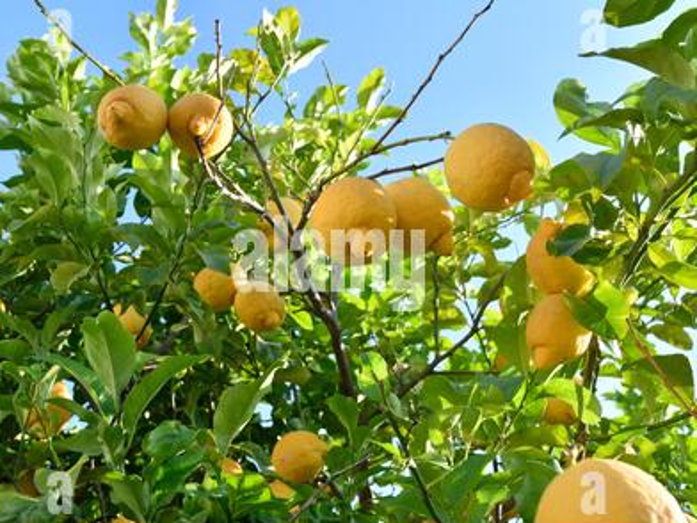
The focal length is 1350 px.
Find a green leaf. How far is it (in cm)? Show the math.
Position in the image: (656, 61)
Opposite edges: (585, 54), (694, 73)
Size in pixels = √((694 - 585)² + (73 - 54)²) = 111 px
Real size ≈ 7.6 cm
Distance from the camera = focal length · real size / size in pixels = 1350 · 7.6 / 111 = 92.4 cm
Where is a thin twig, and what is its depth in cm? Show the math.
Position in the image: (459, 342)
Opposite edges: (402, 395), (505, 273)
Size in pixels = √((505 - 402)² + (395 - 273)²) = 160 px
Real size ≈ 15.4 cm
Distance from the camera = focal length · real size / size in pixels = 1350 · 15.4 / 160 = 129.9 cm
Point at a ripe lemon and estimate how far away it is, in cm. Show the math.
Position in the image: (608, 502)
Opposite edges: (541, 498), (678, 506)
Size in pixels = √((678 - 541)² + (506 - 498)²) = 137 px
Real size ≈ 7.2 cm
Distance from the camera = focal length · real size / size in pixels = 1350 · 7.2 / 137 = 70.9 cm
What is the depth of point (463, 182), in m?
0.999
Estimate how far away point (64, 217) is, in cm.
130.1
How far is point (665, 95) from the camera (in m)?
0.896
